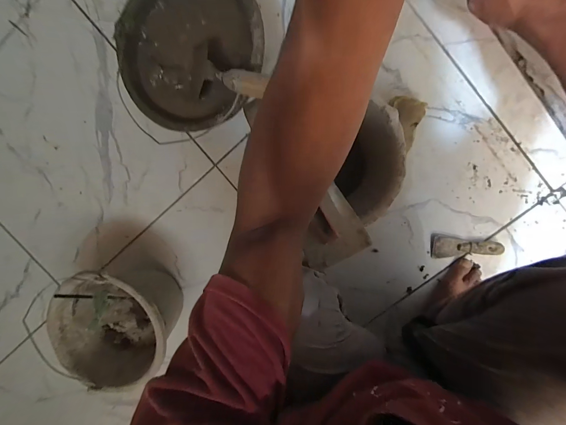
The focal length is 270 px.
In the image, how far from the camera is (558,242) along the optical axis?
57.5 cm

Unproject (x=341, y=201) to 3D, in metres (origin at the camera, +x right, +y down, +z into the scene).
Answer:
(0.092, -0.017, 0.427)

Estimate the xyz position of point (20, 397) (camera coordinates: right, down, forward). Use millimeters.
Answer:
(-737, 520, 759)

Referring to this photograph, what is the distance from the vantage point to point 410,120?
49.6cm

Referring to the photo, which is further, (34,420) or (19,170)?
(34,420)

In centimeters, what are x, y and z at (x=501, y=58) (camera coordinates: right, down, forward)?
(42.6, -29.9, 52.5)

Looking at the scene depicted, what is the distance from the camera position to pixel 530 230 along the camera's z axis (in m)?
0.576

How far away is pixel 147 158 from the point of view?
62.0 centimetres

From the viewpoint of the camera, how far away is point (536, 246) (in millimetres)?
578

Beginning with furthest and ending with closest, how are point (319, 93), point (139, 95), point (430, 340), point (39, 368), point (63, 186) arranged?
point (39, 368) > point (63, 186) > point (139, 95) > point (430, 340) > point (319, 93)

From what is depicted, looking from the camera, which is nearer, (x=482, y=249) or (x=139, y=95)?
(x=139, y=95)

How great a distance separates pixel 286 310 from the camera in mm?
215

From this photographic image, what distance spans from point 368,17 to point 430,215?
1.801ft

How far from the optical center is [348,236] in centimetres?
43.2

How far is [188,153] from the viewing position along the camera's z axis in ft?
1.975

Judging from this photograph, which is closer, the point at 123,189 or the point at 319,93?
the point at 319,93

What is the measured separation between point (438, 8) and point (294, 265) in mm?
608

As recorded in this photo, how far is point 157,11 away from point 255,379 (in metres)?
0.540

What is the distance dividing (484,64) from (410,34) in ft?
0.524

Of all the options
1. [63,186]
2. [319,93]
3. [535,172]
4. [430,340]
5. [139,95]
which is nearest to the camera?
[319,93]

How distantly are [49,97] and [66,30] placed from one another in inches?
5.75

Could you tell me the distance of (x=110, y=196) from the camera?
629mm

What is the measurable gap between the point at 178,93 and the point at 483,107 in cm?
58.7
